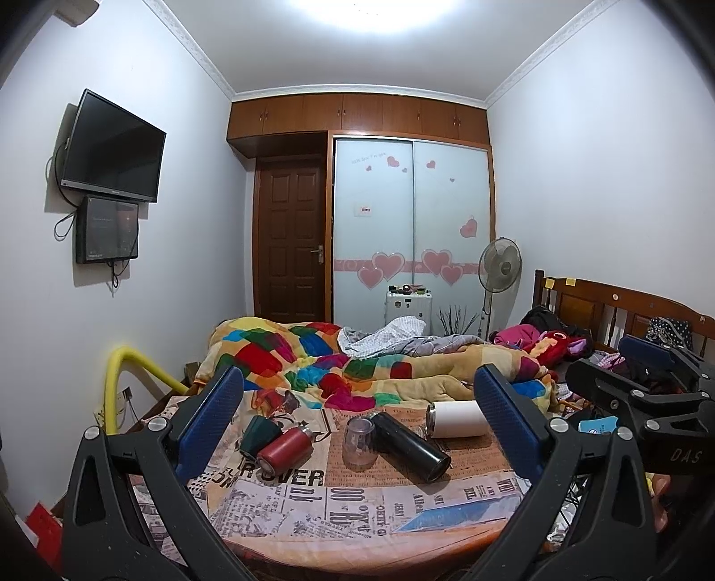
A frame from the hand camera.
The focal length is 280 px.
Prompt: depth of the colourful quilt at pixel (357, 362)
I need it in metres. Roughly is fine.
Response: The colourful quilt at pixel (357, 362) has a depth from the camera of 1.08 m.

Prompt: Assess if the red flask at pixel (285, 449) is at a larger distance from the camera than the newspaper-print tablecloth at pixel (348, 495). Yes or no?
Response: Yes

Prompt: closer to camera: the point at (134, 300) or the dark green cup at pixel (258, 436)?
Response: Comparing the point at (134, 300) with the dark green cup at pixel (258, 436), the nearer to the camera is the dark green cup at pixel (258, 436).

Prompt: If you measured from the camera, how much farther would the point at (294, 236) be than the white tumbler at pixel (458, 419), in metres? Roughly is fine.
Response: In this image, the point at (294, 236) is behind the white tumbler at pixel (458, 419) by roughly 2.47 m.

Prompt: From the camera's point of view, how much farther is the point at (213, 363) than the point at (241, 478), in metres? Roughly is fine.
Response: Relative to the camera, the point at (213, 363) is deeper than the point at (241, 478) by 0.53 m.

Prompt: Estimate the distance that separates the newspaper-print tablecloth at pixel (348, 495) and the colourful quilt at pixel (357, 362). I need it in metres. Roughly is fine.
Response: The newspaper-print tablecloth at pixel (348, 495) and the colourful quilt at pixel (357, 362) sit about 0.71 m from each other.

